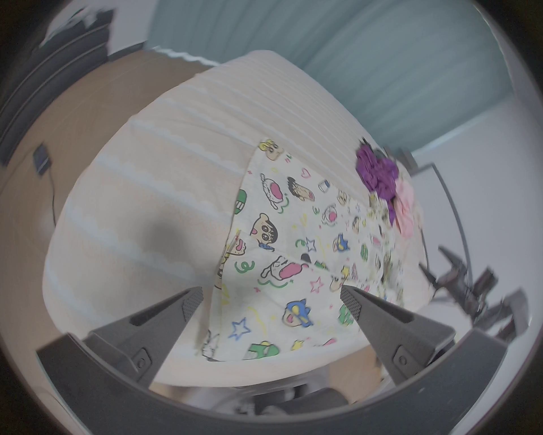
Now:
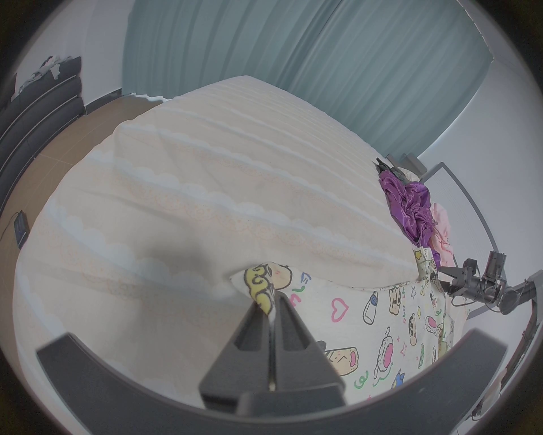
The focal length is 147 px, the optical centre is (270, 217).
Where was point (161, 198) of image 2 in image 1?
[234, 113]
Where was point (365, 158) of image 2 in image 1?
[352, 134]
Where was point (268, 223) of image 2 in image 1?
[277, 134]
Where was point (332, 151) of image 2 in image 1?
[322, 121]
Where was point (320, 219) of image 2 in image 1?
[301, 143]
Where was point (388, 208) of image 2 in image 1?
[355, 165]
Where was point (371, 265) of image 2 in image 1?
[326, 173]
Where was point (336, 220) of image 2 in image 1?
[310, 148]
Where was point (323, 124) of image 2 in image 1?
[323, 103]
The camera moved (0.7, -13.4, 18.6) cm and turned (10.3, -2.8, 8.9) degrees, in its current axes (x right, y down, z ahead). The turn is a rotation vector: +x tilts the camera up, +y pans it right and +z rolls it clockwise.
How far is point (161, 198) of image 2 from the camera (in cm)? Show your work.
Same point in image 1: (234, 113)
Lens distortion: too large to triangulate
Depth ≈ 11.0 cm
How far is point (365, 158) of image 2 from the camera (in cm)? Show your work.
Same point in image 1: (352, 134)
Lens distortion: too large to triangulate
Depth ≈ 52.7 cm
